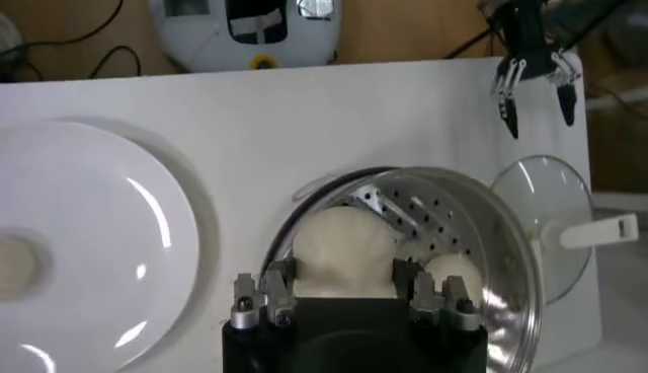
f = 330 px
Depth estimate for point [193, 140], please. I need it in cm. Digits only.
45.7
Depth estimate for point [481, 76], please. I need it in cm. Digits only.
59.7
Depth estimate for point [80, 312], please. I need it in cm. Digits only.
42.0
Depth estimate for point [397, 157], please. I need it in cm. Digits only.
55.1
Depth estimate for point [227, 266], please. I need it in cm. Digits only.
47.6
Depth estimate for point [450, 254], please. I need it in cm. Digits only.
39.4
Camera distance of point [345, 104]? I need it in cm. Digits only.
52.2
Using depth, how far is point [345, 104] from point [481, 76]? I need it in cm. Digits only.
27.0
